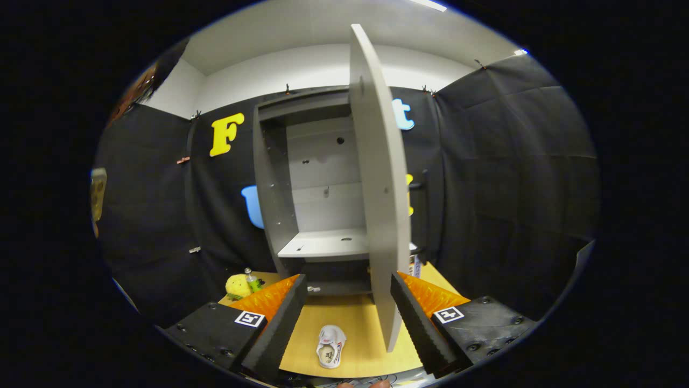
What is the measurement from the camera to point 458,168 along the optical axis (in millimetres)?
1004

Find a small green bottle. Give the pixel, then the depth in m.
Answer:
(252, 280), 0.608 m

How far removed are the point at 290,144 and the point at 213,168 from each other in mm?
582

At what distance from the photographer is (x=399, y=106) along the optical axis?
1.014 meters

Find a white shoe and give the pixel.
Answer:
(330, 346)

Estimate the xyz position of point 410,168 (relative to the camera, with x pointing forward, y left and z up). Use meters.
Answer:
(1.087, -0.406, 0.244)

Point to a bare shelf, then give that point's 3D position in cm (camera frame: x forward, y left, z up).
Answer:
[323,245], at (60.6, 9.1, -18.1)

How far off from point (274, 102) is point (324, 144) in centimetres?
33.3

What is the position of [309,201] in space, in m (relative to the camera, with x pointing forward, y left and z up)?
(0.812, 0.183, -0.004)

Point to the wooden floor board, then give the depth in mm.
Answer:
(361,323), 478 mm

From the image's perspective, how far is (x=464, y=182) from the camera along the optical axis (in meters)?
0.976

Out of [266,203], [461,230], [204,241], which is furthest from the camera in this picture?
[461,230]

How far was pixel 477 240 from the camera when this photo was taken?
34.78 inches

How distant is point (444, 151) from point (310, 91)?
1001 mm

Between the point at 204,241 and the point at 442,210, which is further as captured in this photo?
the point at 442,210

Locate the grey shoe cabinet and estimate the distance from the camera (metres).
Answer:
(280, 183), 0.663 metres

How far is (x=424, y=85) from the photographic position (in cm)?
101.3

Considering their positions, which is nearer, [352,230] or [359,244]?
[359,244]

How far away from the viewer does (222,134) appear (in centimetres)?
82.6

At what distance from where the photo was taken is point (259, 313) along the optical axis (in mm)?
74

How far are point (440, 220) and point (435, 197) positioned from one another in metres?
0.198

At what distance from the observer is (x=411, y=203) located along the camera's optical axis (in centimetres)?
111.3
